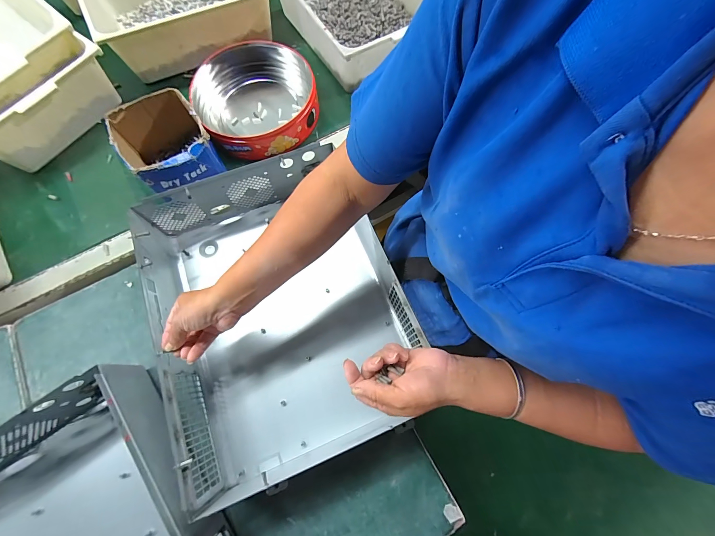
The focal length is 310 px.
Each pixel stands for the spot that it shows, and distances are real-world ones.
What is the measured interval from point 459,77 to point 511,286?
15.1 centimetres

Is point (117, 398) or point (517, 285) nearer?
point (517, 285)

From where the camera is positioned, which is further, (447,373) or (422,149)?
(447,373)

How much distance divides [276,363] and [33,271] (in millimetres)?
473

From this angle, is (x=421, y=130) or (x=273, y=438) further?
(x=273, y=438)

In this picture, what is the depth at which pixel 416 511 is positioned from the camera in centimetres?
42.3

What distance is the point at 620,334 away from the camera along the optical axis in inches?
7.47

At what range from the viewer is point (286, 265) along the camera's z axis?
13.70 inches

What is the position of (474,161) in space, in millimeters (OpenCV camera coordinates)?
(83, -76, 216)

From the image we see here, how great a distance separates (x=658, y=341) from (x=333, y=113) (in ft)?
2.104

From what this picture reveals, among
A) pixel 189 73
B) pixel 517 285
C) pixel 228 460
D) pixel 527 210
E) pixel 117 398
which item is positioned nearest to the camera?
pixel 527 210

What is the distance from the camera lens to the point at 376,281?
53.1 centimetres

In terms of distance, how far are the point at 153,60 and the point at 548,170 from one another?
0.793 m

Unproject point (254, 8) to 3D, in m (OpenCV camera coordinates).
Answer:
(-0.211, -0.529, 0.623)

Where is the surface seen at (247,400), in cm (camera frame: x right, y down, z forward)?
(-16.7, 20.0, 46.3)

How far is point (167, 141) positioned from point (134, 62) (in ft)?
0.620

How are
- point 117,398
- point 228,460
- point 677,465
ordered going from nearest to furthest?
point 677,465 → point 117,398 → point 228,460

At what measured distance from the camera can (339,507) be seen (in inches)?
16.82

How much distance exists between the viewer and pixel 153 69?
0.652 metres

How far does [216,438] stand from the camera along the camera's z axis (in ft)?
1.454

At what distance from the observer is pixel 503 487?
1.062 m

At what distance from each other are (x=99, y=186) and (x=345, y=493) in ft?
2.293

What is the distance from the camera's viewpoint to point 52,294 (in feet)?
1.715
